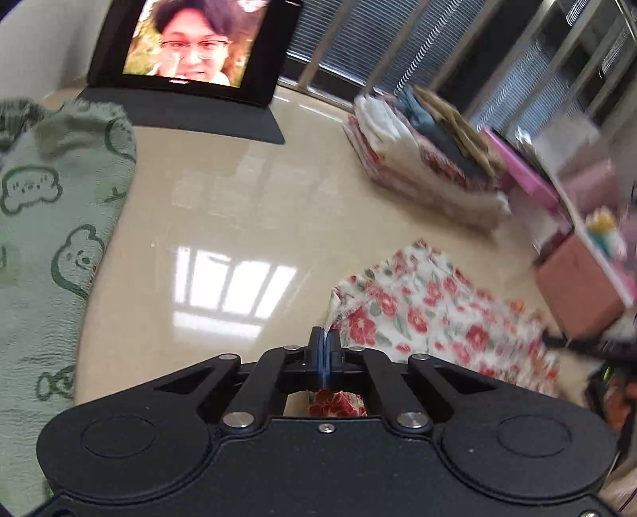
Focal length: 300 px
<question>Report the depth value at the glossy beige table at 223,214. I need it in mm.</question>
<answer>226 millimeters.</answer>
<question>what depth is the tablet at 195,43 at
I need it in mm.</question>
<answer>298 millimeters.</answer>
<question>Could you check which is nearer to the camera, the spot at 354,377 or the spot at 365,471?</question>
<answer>The spot at 365,471.</answer>
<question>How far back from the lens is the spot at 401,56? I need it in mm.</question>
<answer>522 millimeters.</answer>
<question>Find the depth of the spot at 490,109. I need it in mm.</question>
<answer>669 millimeters.</answer>
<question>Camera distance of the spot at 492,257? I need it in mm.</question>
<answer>429 millimeters.</answer>
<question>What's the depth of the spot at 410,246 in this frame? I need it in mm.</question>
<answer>318 millimeters.</answer>
